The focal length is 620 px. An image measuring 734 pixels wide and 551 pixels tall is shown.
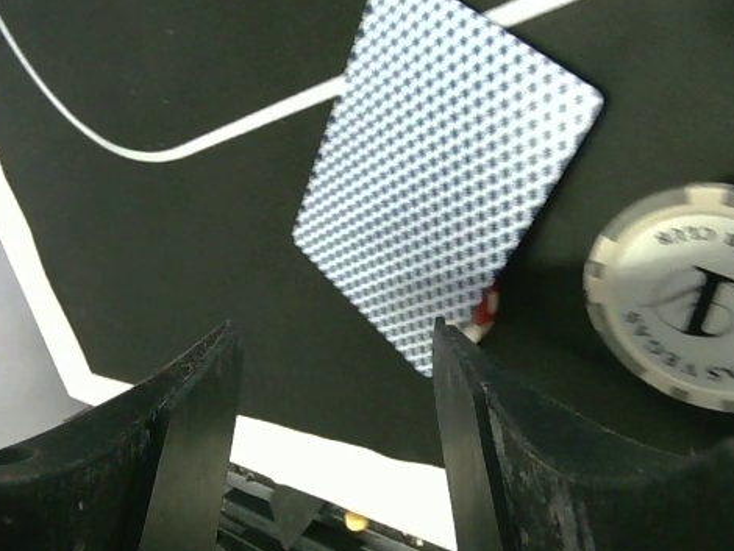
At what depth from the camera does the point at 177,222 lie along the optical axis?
0.865 feet

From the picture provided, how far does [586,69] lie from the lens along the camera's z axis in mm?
120

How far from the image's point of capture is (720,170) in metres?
0.111

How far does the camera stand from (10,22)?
1.019 feet

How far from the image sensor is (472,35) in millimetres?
134

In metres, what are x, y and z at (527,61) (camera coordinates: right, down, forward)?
(0.033, -0.045, 0.127)

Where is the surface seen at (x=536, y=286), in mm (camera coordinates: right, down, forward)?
(41, 3, 148)

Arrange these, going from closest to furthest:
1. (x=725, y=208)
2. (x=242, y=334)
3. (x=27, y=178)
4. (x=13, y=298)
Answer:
1. (x=725, y=208)
2. (x=242, y=334)
3. (x=27, y=178)
4. (x=13, y=298)

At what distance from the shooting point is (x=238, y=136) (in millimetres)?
209

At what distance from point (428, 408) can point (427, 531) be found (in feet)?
0.185

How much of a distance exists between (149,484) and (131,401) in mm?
18

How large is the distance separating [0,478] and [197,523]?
5.3cm

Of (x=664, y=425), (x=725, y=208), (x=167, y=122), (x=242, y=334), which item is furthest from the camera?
(x=242, y=334)

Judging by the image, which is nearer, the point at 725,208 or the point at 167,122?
the point at 725,208

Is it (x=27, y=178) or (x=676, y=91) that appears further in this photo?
(x=27, y=178)

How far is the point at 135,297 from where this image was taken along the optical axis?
0.329 m

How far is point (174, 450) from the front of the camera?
9.6 centimetres

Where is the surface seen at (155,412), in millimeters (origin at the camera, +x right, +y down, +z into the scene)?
(-33, 21, 95)

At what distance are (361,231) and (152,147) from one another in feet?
0.413

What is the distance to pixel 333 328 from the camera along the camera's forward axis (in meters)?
0.213

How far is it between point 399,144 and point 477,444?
0.084 meters

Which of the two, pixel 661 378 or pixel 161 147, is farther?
pixel 161 147
